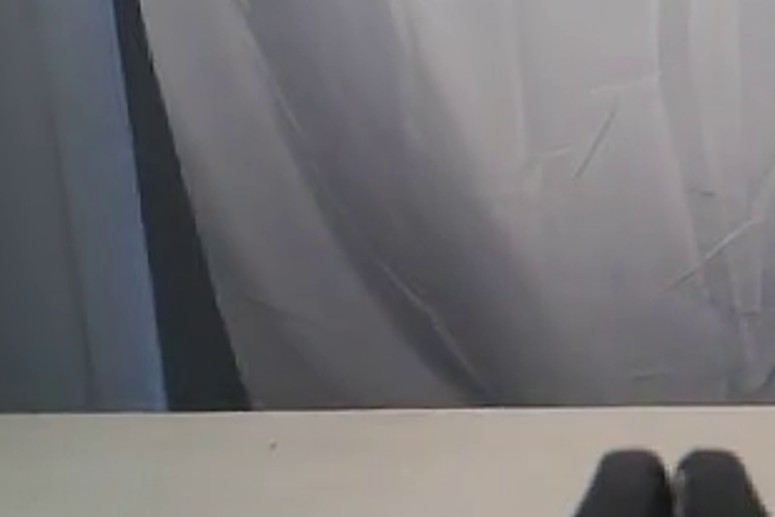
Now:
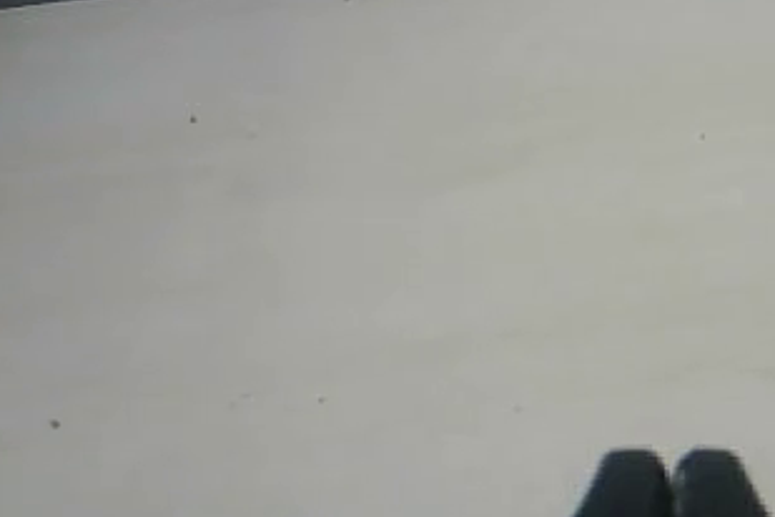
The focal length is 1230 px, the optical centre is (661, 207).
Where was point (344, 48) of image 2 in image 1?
[261, 503]
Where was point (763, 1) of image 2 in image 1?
hidden
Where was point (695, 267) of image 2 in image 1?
out of view
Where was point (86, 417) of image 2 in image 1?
out of view
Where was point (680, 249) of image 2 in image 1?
out of view
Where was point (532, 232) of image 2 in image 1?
out of view
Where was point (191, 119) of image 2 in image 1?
out of view
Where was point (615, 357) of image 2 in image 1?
out of view
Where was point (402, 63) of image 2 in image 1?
out of view
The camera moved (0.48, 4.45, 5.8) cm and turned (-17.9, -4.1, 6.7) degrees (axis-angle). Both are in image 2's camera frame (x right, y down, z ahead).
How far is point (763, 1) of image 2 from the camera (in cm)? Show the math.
Same point in image 1: hidden, so can't triangulate
Depth ≈ 59.1 cm
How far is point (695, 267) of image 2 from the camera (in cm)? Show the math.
Same point in image 1: out of view, so can't triangulate
Depth ≈ 42.5 cm
